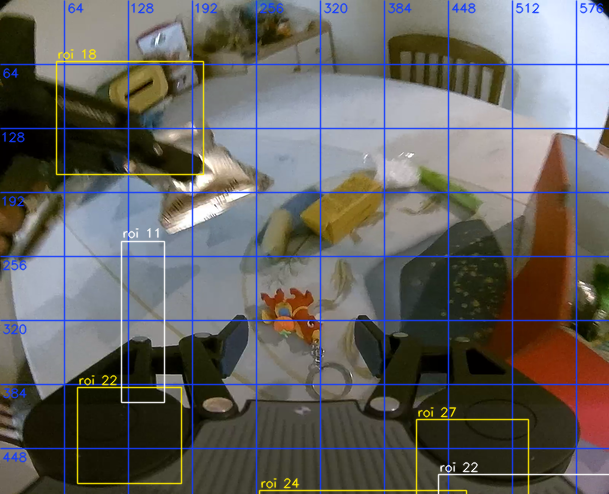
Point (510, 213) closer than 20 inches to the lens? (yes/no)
yes

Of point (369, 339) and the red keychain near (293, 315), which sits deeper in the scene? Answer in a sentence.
Measured from the camera, the farther of point (369, 339) and the red keychain near (293, 315) is the red keychain near (293, 315).

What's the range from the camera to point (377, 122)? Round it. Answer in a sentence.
Seen from the camera, point (377, 122) lies at a depth of 15 inches.

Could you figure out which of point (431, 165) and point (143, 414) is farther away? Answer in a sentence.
Given point (431, 165) and point (143, 414), the farther one from the lens is point (431, 165).

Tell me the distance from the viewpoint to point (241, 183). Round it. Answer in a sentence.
The camera's distance to point (241, 183) comes out to 8 inches.

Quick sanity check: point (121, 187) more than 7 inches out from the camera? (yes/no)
yes

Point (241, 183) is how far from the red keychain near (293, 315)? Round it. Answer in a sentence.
The distance separating the red keychain near (293, 315) and point (241, 183) is roughly 4 inches.

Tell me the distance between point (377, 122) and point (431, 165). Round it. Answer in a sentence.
The real-world distance between point (377, 122) and point (431, 165) is approximately 5 inches.

